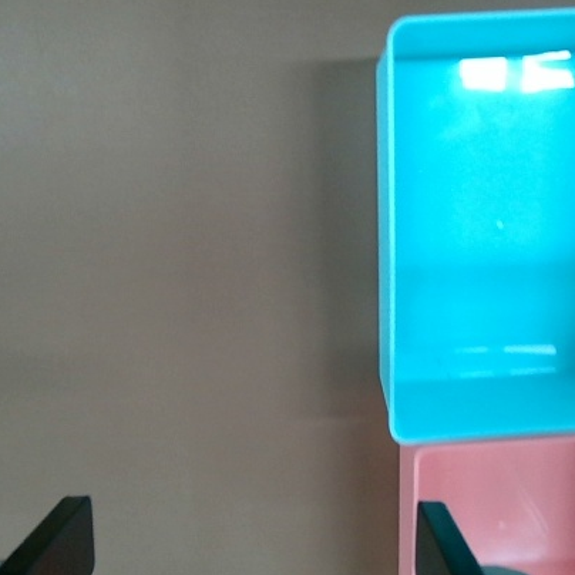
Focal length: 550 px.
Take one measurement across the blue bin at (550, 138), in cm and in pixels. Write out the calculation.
Actual span ≈ 32.4 cm
Edges: (558, 10), (562, 432)
Apparent span = √((562 - 558)² + (432 - 10)²) = 422 px
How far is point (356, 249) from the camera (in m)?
0.509
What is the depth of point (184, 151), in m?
0.480
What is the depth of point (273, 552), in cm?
59.7
